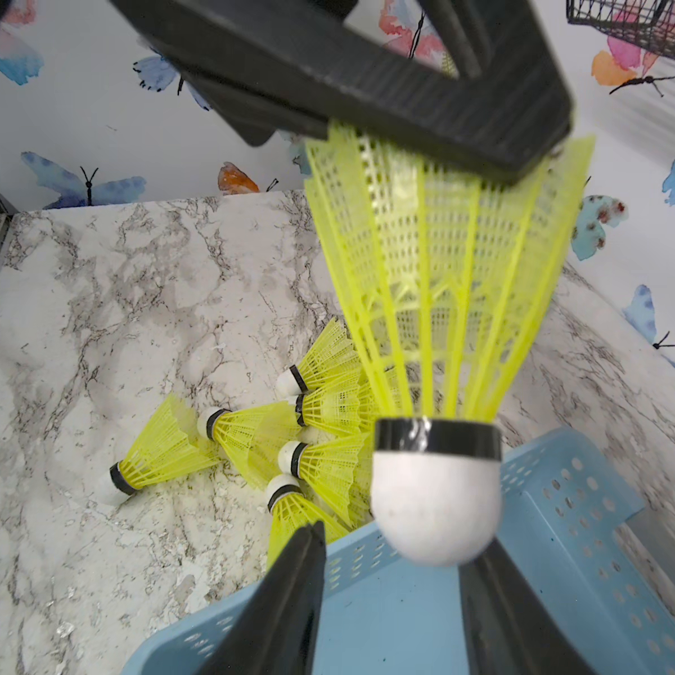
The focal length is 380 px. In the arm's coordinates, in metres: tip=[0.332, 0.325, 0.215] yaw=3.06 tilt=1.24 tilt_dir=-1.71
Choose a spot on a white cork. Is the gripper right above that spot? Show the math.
White cork: pixel (436, 503)
Spot straight below the gripper: (384, 550)
Error right in the image ≈ 0.003 m
Error up in the image ≈ -0.004 m
Image right, in the arm's axes = (cos(yaw), sin(yaw)) = (cos(3.06), sin(3.06)) = (-0.997, 0.082)
Image up, in the arm's axes = (-sin(yaw), cos(yaw)) = (-0.082, -0.997)
Move = error right · image right + error up · image up = 0.003 · (-0.997, 0.082) + (-0.004) · (-0.082, -0.997) = (-0.003, 0.004) m
New position = tip + move = (0.332, 0.325) + (-0.003, 0.004) = (0.329, 0.329) m
Length of the move = √((-0.003)² + 0.004²) = 0.005 m
Lined up (within 0.02 m)? 0.005 < 0.02, so yes
